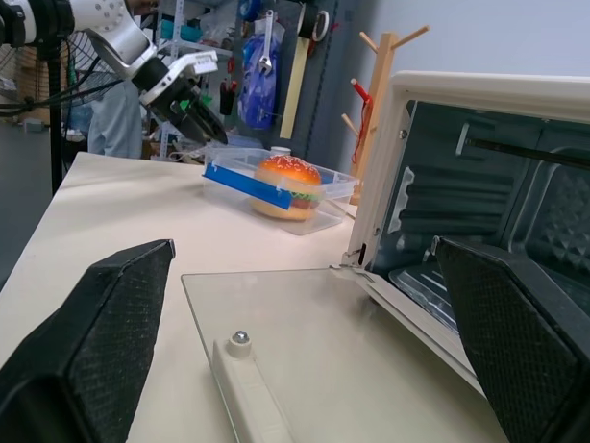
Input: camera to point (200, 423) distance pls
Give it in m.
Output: 0.185
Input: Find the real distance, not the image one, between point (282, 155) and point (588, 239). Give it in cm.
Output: 36.5
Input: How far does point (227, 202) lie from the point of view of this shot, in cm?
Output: 53.6
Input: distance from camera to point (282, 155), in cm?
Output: 53.5
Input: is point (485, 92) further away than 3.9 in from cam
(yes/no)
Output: yes
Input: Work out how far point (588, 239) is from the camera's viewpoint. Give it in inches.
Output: 14.7
